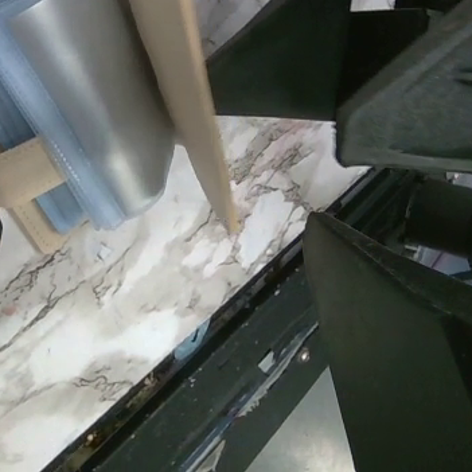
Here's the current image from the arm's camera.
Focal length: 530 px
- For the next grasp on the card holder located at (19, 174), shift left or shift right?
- Left.
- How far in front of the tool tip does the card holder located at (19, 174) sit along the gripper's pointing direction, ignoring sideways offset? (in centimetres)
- About 3.2 centimetres.
